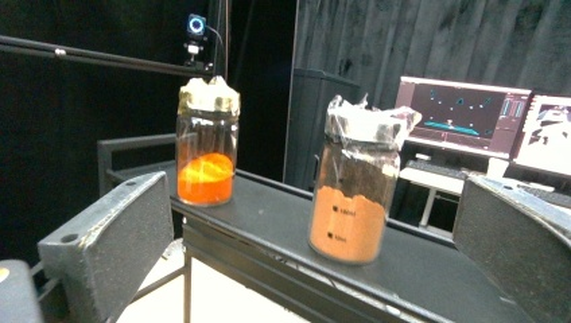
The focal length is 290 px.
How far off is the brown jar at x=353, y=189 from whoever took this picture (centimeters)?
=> Approximately 20.4 centimeters.
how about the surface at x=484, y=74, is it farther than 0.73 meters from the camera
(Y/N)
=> Y.
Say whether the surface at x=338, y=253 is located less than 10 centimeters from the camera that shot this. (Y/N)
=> N.
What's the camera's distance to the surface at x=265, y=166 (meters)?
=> Approximately 1.628 meters.
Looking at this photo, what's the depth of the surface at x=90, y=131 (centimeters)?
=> Approximately 113.8 centimeters.
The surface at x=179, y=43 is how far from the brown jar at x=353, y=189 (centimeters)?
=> Approximately 138.9 centimeters.
